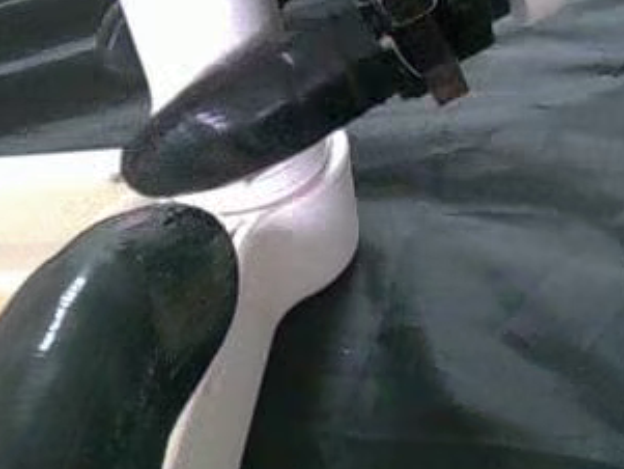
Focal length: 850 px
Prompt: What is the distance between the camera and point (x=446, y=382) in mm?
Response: 209 mm.

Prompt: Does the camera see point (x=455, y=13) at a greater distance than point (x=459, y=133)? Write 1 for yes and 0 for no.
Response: 0

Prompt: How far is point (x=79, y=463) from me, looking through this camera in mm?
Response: 65 mm.

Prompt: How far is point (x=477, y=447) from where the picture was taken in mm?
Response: 193 mm.

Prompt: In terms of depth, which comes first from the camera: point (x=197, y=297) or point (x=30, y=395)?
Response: Point (x=30, y=395).

